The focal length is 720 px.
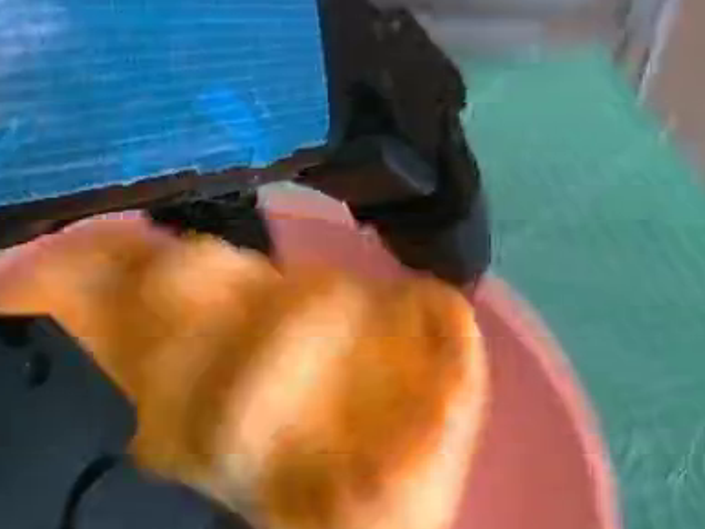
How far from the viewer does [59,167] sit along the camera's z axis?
0.06 meters

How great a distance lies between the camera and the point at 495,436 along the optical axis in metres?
0.21

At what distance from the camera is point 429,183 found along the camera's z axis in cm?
13.9

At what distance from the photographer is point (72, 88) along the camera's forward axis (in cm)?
6.1

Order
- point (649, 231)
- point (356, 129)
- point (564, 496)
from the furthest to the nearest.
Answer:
point (649, 231) > point (564, 496) > point (356, 129)

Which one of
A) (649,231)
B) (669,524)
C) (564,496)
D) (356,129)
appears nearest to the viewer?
(356,129)

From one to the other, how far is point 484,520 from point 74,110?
0.610 feet

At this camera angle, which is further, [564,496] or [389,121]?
[564,496]

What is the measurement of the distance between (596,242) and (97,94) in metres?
0.32

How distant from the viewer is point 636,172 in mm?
385

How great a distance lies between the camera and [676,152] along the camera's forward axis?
0.40 metres

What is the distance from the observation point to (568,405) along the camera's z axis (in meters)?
0.19

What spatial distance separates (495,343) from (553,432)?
0.100ft

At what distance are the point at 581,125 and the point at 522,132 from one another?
0.114 feet

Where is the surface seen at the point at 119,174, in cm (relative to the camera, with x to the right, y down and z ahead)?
(-2.1, -0.8, 6.5)

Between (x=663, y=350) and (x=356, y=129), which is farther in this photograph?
(x=663, y=350)

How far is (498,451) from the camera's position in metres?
0.21

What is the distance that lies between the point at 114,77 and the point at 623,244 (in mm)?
327

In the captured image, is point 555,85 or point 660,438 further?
point 555,85

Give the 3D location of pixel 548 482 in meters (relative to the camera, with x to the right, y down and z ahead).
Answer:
(0.053, 0.059, 0.195)

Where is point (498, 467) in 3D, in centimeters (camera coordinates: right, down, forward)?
(4.3, 6.0, 21.2)

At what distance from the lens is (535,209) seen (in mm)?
368

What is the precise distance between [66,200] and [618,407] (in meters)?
0.27
